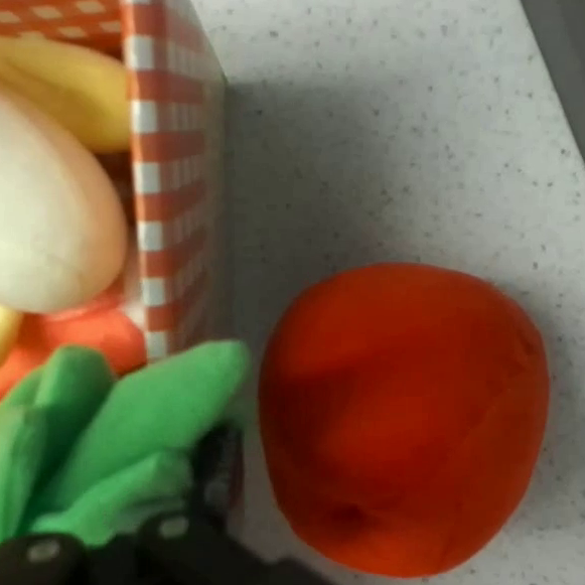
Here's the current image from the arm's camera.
If the round plushy at (402, 393) were slid sideways to the nearer side edge of the photo, which edge would it reach, right or left? Answer: Right.
Rotating the image by a half turn, which half holds the round plushy at (402, 393), right or left? Answer: Left.
